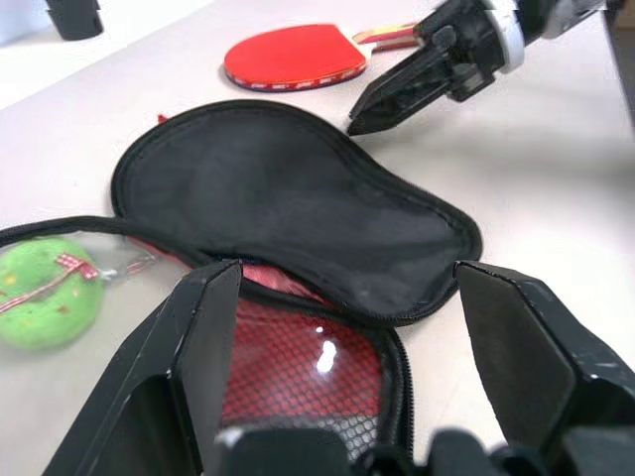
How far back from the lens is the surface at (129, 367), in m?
Approx. 0.061 m

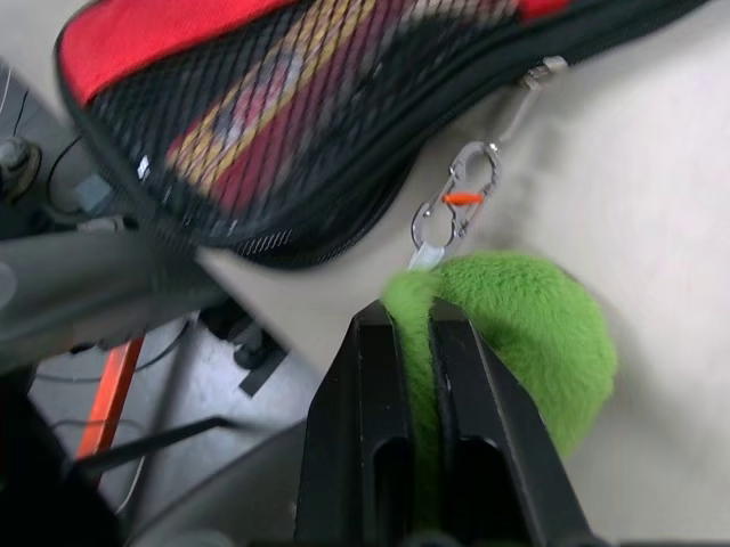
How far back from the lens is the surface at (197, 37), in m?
Approx. 0.123 m

